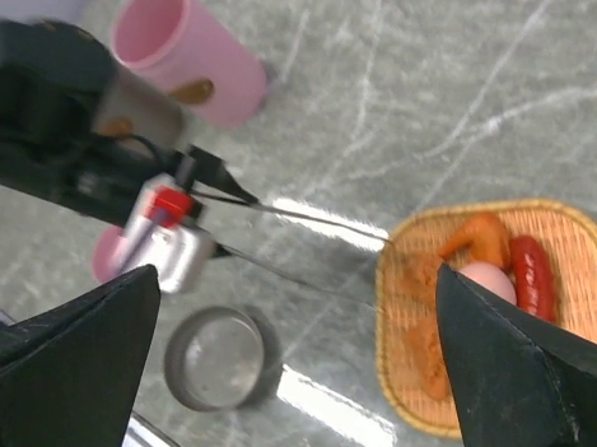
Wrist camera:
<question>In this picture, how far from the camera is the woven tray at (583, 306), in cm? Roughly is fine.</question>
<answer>~40 centimeters</answer>
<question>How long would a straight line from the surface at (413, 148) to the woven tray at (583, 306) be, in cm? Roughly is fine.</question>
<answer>~22 centimeters</answer>
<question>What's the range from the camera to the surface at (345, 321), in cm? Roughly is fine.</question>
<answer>~50 centimeters</answer>
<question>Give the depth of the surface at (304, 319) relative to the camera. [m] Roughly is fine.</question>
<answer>~0.52 meters</answer>
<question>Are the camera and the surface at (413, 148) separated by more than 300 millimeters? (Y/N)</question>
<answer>Y</answer>
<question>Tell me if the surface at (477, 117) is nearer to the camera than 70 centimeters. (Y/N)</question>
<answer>Y</answer>
